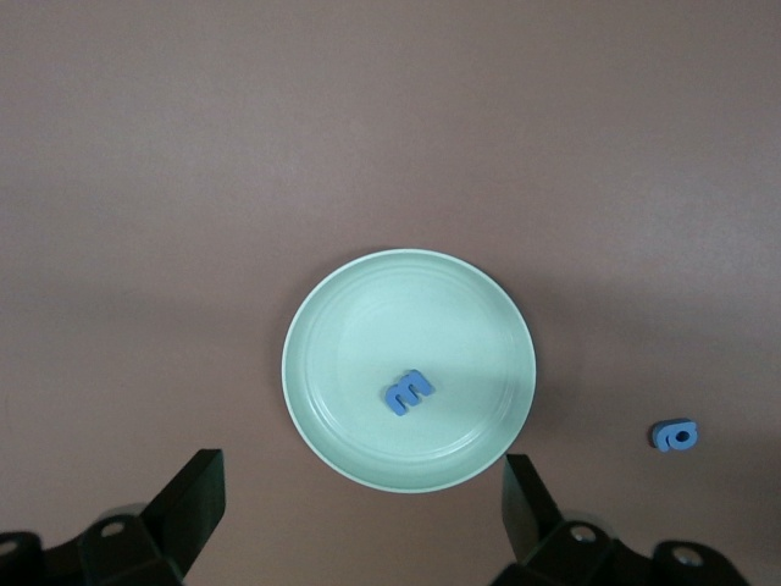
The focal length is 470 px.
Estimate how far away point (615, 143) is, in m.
0.364
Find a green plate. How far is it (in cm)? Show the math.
Position in the image: (397, 311)
Edges: (282, 370), (535, 370)
Span in the image = 535 - 282 = 253 px
True span ≈ 19.8 cm
Distance = focal length * true span / span in the image = 470 * 19.8 / 253 = 36.8 cm
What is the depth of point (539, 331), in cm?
39.0
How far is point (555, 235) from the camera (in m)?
0.377
